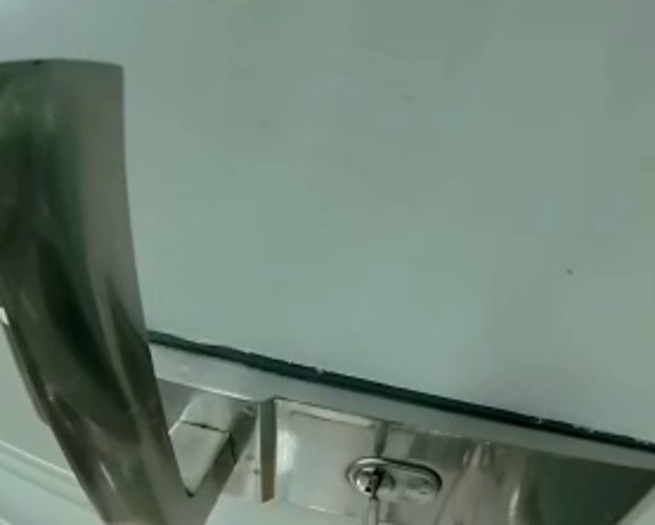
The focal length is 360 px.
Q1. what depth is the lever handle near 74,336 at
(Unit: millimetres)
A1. approximately 76 mm

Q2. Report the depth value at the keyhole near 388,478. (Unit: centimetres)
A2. approximately 12.6 cm

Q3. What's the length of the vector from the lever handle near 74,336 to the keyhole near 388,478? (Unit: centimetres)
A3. approximately 12.2 cm

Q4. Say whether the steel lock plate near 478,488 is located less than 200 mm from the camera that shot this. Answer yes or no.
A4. yes

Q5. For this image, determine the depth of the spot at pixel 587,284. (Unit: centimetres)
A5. approximately 10.0 cm

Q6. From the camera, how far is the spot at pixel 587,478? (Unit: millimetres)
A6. approximately 105 mm

